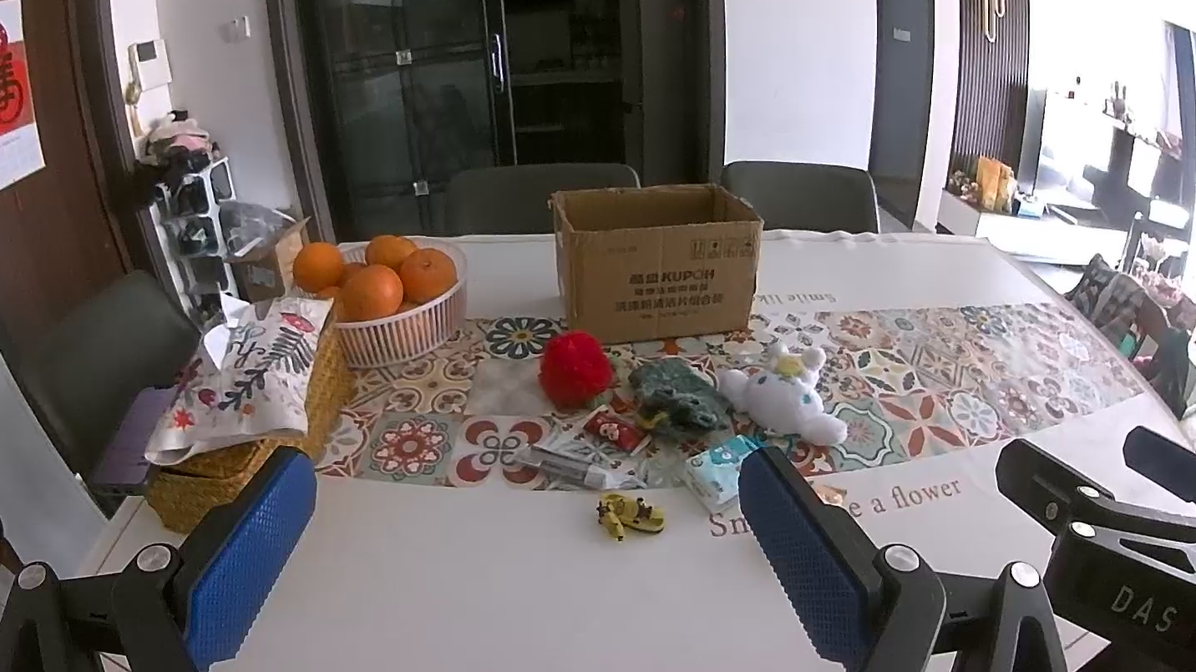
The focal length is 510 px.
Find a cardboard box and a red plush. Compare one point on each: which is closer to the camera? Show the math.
Cardboard box: at (656, 262), depth ≈ 56.0 cm
Red plush: at (576, 371), depth ≈ 50.2 cm
Compare the depths: 50.2 < 56.0
Closer to the camera: red plush
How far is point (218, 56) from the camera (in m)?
1.555
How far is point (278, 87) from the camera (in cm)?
161.4
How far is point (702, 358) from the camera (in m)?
0.581
